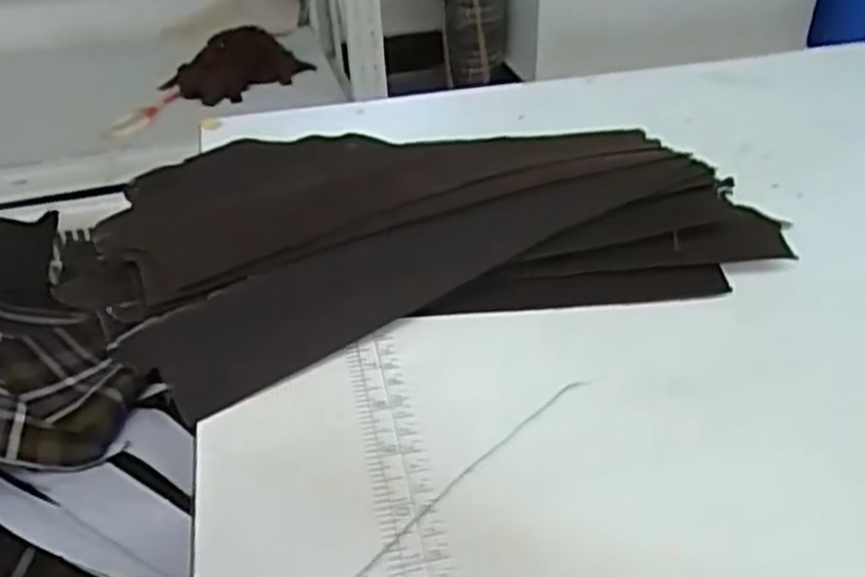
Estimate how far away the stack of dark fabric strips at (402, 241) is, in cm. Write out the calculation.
Edges: (100, 314), (704, 163)
True size ≈ 32.5 cm
Size in pixels = √((704 − 100)² + (314 − 163)²) = 623 px
Focal length ≈ 790 px
Distance = focal length × true size ÷ size in pixels = 790 × 32.5 ÷ 623 = 41.2 cm
